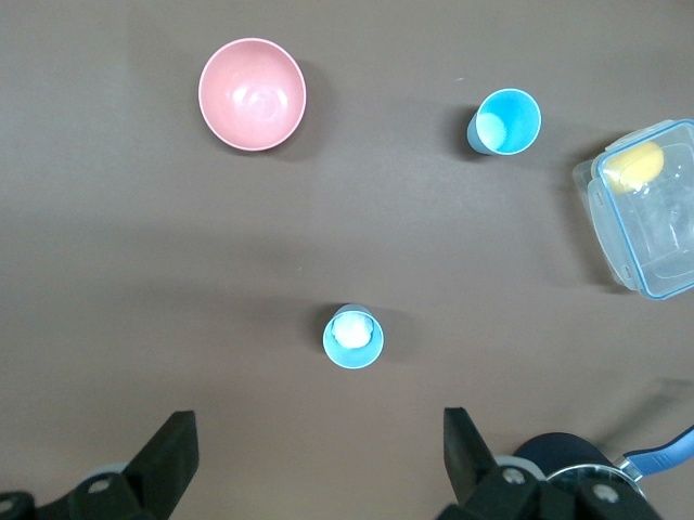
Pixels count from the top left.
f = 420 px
Prompt: depth check: the spot at pixel <184, 451> vs the spot at pixel <396, 252>, which is farther
Reply in plain English.
Response: The spot at pixel <396, 252> sits farther back.

Prompt: Please tell me the depth of the spot at pixel <283, 356> as seen from the camera. [centimeters] Reply in plain English.
Response: Estimated at 61.6 cm.

Prompt: Estimate how far from the lens the spot at pixel <330, 234> is. [centimeters] Reply in plain English.
Response: The depth is 58.8 cm.

Prompt: Quick one: depth of the spot at pixel <562, 363>? [centimeters] Reply in plain English.
Response: 60.9 cm or so.

Prompt: I want to know how far the spot at pixel <23, 185> is from the camera. [centimeters] Reply in plain English.
Response: It's about 58.4 cm away.

